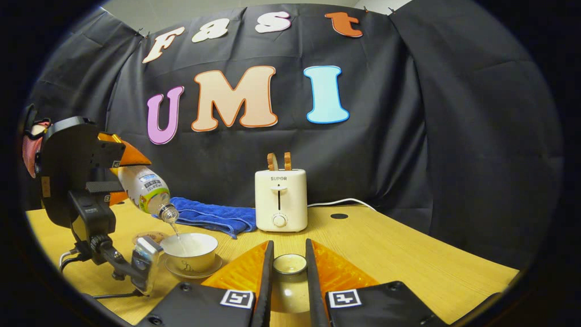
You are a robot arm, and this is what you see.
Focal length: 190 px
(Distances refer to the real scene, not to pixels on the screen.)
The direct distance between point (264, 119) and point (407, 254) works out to 727 mm.
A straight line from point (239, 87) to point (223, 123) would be 203 mm long.
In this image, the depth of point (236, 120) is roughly 758 mm.
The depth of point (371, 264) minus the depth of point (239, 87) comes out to -491 mm.
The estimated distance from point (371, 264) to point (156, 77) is 1349 mm.
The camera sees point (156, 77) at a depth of 774 mm.
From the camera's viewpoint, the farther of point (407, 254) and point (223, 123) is point (223, 123).
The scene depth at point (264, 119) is 757 mm.
